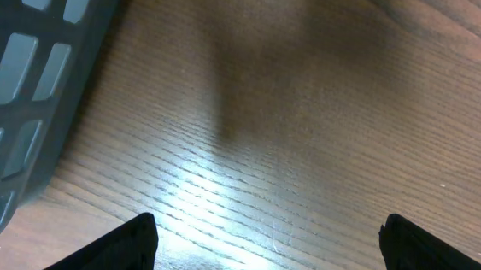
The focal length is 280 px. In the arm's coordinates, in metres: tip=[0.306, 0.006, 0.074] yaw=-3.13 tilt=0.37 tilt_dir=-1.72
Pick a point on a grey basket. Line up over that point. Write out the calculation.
Grey basket: pixel (51, 10)
Spot straight below the gripper: (256, 171)
Offset right in the picture ≈ -0.086 m
Offset up in the picture ≈ 0.081 m
Picture right, in the arm's axes = (cos(yaw), sin(yaw)) = (cos(-3.13), sin(-3.13)) = (-1.000, -0.012)
Picture up, in the arm's axes = (-sin(yaw), cos(yaw)) = (0.012, -1.000)
Move = offset right * picture right + offset up * picture up = -0.086 * (-1.000, -0.012) + 0.081 * (0.012, -1.000) = (0.087, -0.080) m
Target = tip + move = (0.306, 0.006) + (0.087, -0.080) = (0.393, -0.074) m
Length of the move = sqrt(0.087^2 + (-0.080)^2) = 0.118 m
Already lined up (within 0.02 m)? 0.118 >= 0.02, so no
